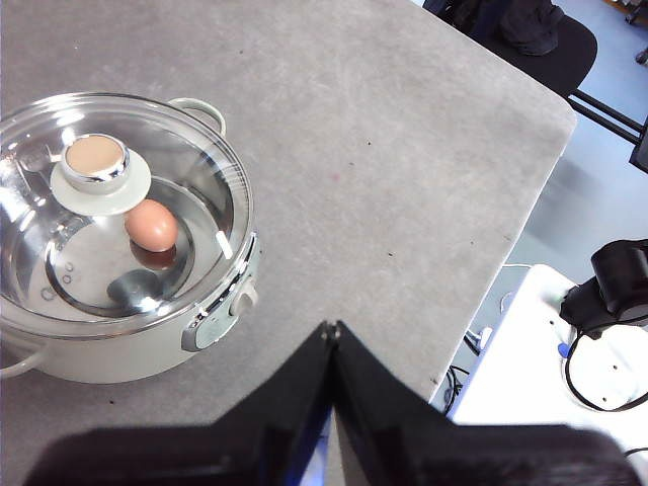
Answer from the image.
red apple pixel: not in this picture
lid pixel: (192, 182)
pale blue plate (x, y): not found
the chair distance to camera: 154.2 cm
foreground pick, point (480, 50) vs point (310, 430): point (310, 430)
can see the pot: yep
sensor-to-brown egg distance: 43.7 cm
